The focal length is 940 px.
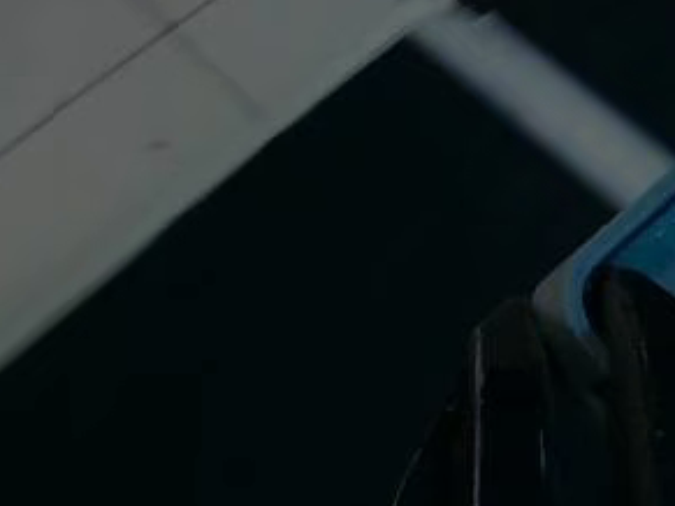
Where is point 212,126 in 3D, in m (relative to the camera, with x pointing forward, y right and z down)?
(0.917, -0.115, -0.120)

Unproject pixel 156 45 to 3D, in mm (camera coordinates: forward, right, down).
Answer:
(972, -177, -208)

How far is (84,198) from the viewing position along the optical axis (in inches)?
36.24

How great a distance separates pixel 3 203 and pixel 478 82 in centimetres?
45.6

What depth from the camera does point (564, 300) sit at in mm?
106

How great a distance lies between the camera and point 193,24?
38.38 inches

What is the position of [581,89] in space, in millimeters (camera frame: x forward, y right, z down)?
(824, 219, -147)

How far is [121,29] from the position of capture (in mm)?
996

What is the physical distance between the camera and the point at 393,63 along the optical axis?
2.909ft

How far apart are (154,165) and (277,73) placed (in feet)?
0.47

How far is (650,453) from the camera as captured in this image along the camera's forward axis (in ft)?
0.24

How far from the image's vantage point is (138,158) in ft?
3.03

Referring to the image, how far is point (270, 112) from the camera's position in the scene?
91.0 cm

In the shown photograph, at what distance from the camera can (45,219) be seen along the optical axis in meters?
0.92
